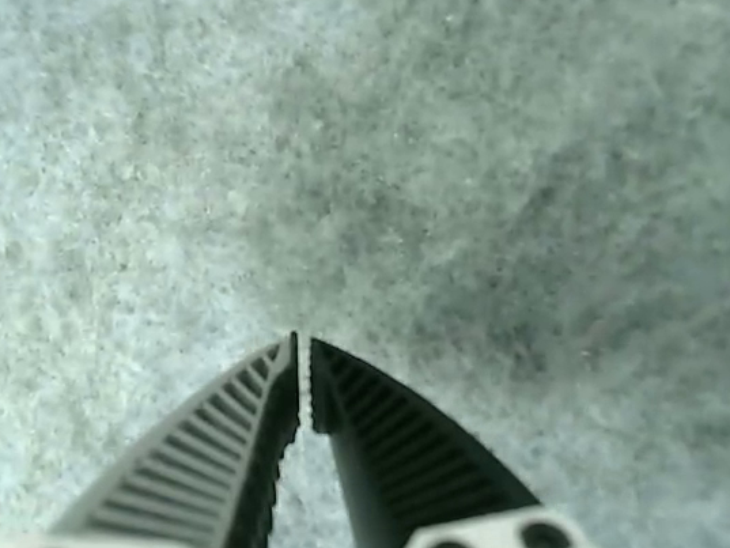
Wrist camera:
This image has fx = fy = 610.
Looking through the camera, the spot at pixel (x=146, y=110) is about 0.144 meters away.
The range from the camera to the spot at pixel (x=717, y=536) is 0.115 meters.
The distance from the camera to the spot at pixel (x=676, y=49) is 0.106 meters.
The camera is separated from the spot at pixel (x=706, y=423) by 0.113 meters.
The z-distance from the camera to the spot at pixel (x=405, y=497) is 0.085 meters.
